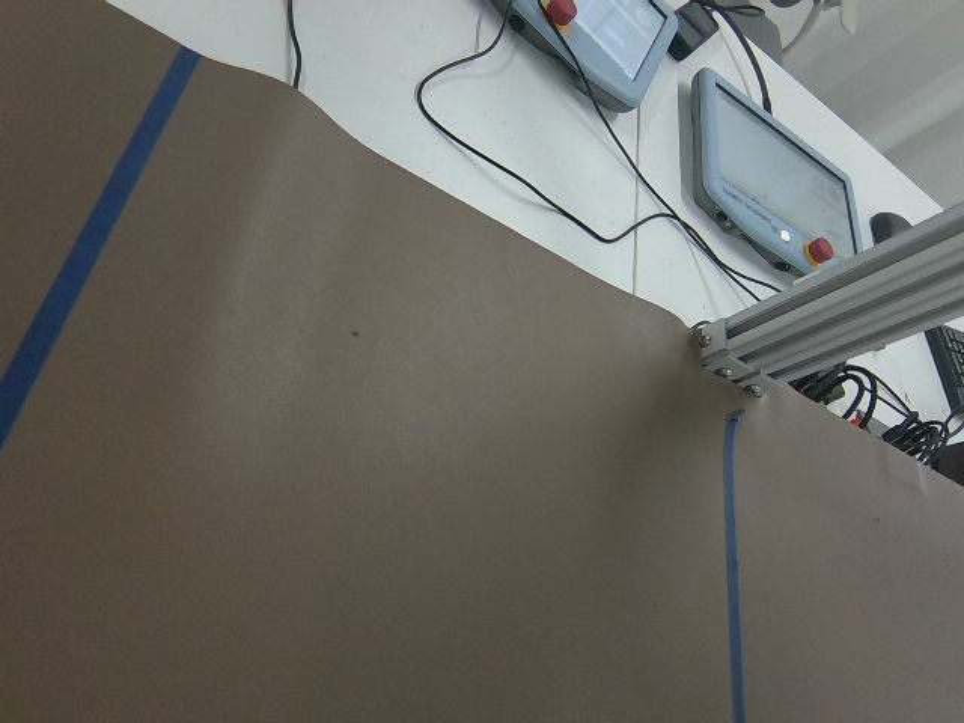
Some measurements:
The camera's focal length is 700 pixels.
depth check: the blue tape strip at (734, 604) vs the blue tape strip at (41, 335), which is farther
the blue tape strip at (734, 604)
